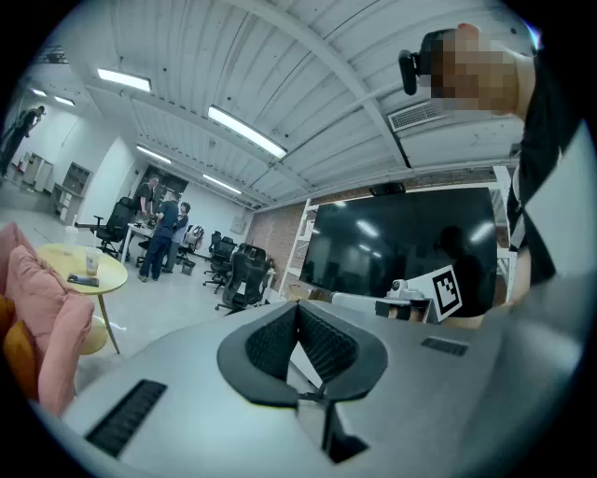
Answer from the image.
* **pixel 292,146 depth estimate (metres):** 2.22
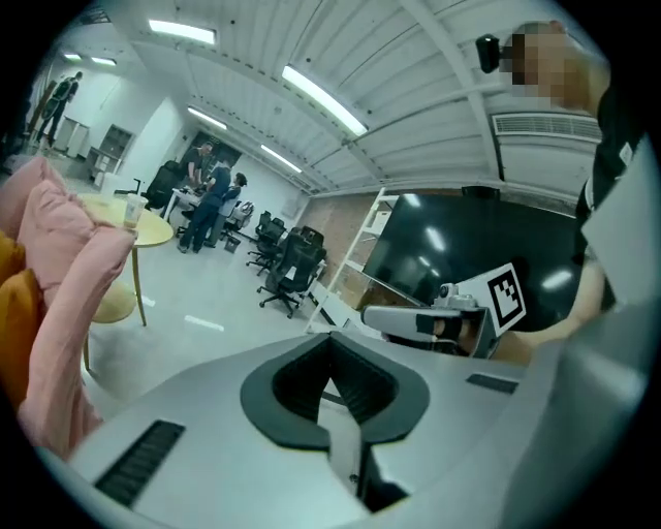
* **pixel 327,152 depth estimate (metres):** 3.06
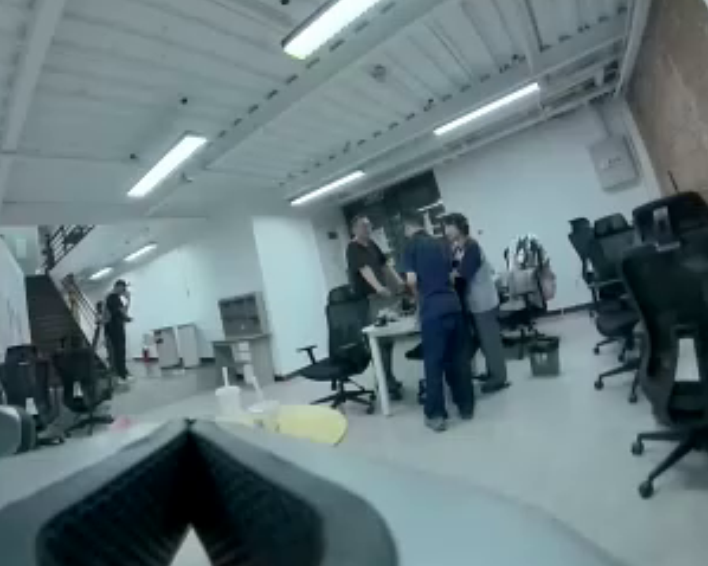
* **pixel 470,188 depth estimate (metres):** 5.50
